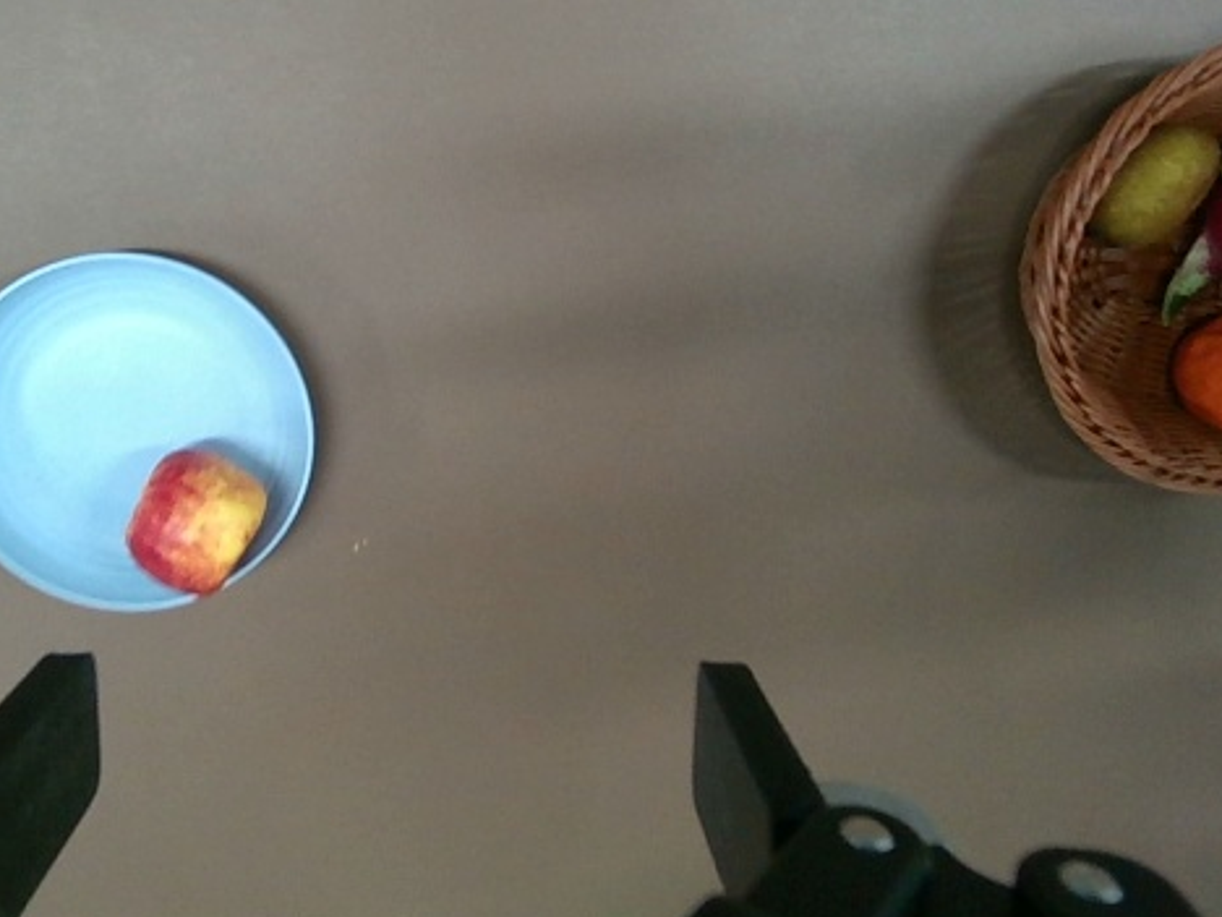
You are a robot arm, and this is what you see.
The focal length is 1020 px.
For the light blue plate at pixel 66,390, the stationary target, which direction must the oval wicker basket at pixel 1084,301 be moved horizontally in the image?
left
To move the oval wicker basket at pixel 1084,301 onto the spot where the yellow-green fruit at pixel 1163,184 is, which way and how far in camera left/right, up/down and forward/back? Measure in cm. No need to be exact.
right by 0, up by 6 and back by 6
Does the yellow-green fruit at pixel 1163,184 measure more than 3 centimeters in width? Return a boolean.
True
